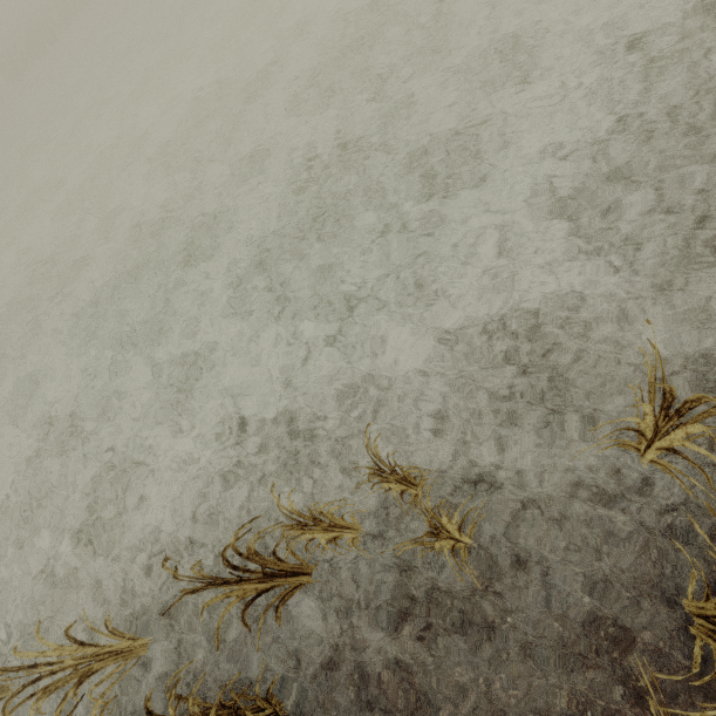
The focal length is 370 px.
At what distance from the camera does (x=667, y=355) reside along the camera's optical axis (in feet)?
10.9

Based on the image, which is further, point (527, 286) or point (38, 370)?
point (38, 370)

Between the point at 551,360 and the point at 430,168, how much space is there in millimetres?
3621

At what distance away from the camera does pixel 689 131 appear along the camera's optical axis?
13.4ft

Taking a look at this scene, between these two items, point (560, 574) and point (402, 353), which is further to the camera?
point (402, 353)

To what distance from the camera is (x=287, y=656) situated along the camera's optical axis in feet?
11.9

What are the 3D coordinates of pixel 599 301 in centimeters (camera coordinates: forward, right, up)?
(378, 243, 57)

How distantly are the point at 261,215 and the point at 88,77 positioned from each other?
26.3 meters

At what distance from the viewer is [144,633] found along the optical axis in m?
4.47

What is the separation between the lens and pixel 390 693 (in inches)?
123

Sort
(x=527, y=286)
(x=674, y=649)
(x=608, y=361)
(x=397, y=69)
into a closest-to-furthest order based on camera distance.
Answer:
(x=674, y=649)
(x=608, y=361)
(x=527, y=286)
(x=397, y=69)

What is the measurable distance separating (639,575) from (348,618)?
244 cm

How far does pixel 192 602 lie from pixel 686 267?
6.28m

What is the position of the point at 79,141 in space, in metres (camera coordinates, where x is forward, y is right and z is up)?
(17.25, -12.85, 9.99)

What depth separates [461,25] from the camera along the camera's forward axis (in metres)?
6.98

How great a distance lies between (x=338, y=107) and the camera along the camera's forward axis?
7.75m

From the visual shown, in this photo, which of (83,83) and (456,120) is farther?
(83,83)

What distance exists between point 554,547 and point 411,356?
2.32m

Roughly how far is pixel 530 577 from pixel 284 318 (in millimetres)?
4428

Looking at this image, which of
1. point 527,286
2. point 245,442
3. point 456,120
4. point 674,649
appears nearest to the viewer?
point 674,649

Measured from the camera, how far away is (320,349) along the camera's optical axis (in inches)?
204

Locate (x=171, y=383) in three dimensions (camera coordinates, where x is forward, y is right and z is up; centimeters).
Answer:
(633, -314, -44)

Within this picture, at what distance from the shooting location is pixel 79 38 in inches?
1227
